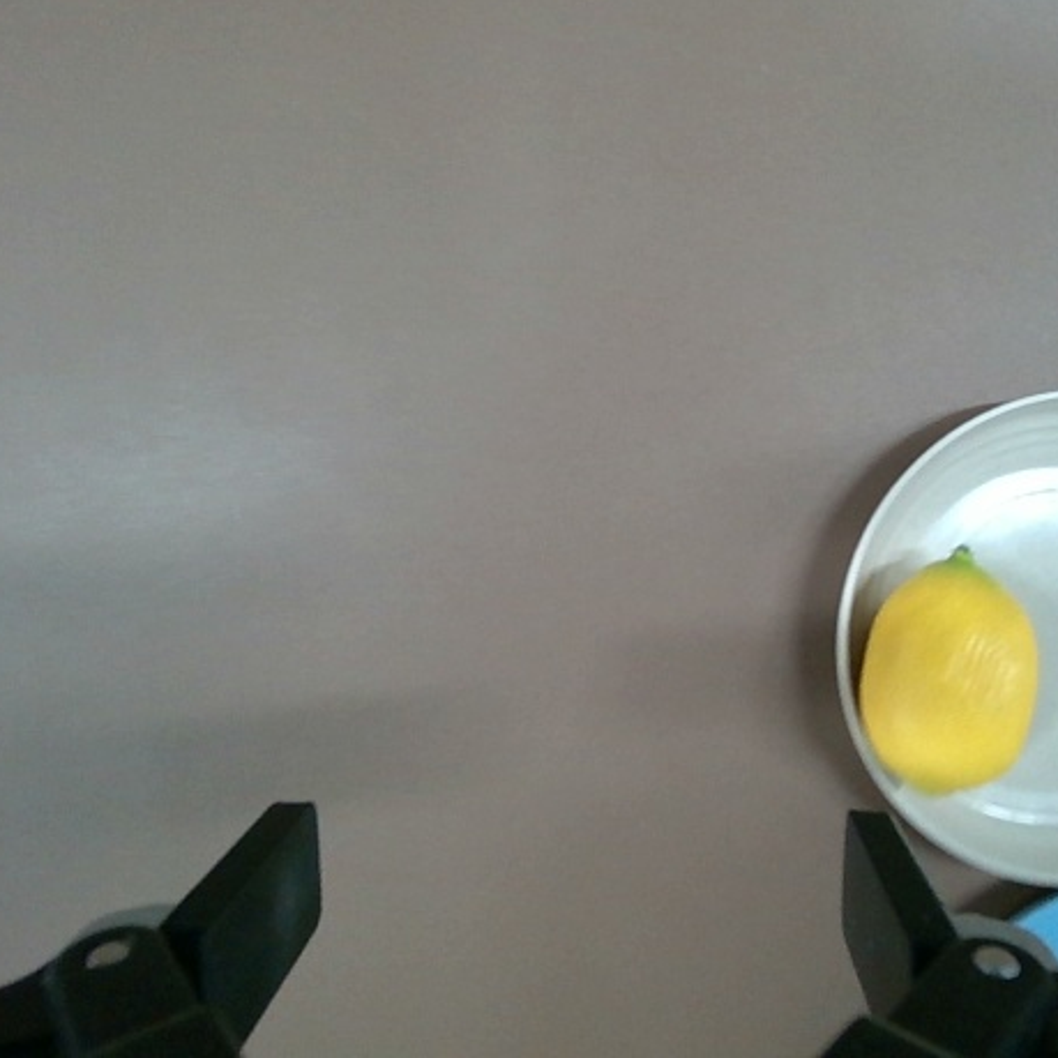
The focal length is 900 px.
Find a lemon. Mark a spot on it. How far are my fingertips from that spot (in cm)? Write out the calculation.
Where the fingertips would meet: pixel (582, 852), depth: about 16.4 cm
Lemon: pixel (948, 678), depth: about 30.9 cm
Ahead = object depth - fingertip depth = 30.9 - 16.4 = 14.5 cm
Right of the fingertips: about 11.8 cm
Down from the fingertips: about -0.5 cm
Straight-line distance = sqrt(ahead^2 + right^2 + down^2) = sqrt(14.5^2 + 11.8^2 + (-0.5)^2) = 18.7 cm
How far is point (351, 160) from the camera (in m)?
0.350
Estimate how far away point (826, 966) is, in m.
0.373
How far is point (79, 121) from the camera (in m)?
0.345
